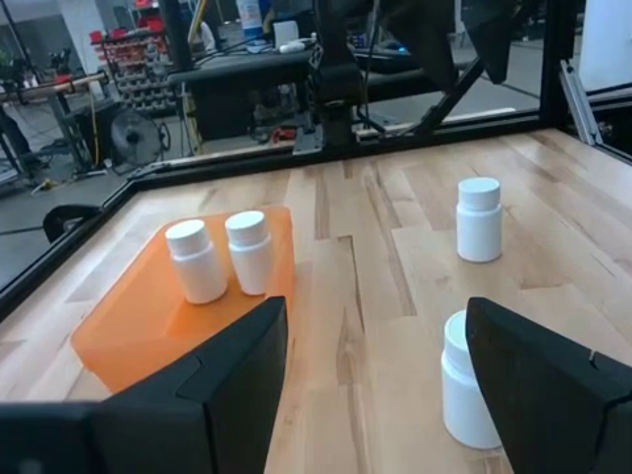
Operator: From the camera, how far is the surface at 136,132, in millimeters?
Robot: 2994
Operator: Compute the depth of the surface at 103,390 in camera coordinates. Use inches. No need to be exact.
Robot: 12
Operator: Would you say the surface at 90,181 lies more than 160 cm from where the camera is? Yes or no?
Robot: Yes.
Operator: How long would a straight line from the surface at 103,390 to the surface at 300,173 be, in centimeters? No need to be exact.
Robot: 40
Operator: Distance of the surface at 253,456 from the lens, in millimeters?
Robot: 79
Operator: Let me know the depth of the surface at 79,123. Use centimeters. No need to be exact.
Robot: 307
